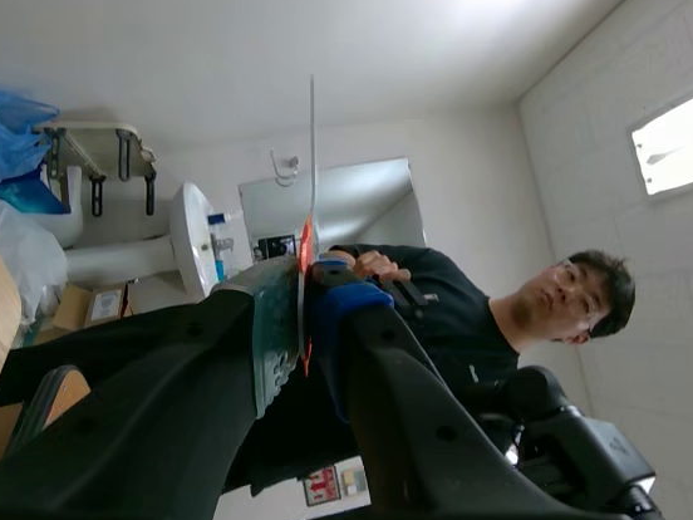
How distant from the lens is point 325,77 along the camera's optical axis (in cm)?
196.1

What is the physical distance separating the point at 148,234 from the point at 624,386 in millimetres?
2309

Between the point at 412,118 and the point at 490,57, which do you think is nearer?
the point at 490,57

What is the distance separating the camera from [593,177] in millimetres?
2054

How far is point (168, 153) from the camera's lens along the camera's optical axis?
7.995 feet

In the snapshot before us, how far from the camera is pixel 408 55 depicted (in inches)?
74.17

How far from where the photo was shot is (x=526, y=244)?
8.333 feet

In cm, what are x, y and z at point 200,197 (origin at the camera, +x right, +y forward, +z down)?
(-68.6, 231.3, -29.2)

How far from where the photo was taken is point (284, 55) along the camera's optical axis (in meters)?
1.754

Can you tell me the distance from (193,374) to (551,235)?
2628 millimetres

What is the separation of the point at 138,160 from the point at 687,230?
210.5 cm

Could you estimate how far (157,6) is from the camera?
1.392m

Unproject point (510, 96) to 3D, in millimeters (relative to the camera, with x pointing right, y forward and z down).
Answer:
(809, 2409, -810)

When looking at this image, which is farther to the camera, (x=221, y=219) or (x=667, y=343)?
(x=221, y=219)

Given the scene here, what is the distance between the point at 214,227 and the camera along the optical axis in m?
2.453

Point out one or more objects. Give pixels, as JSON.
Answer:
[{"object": "thin clear rod", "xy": [313, 153]}]

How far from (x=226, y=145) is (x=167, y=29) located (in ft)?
3.228
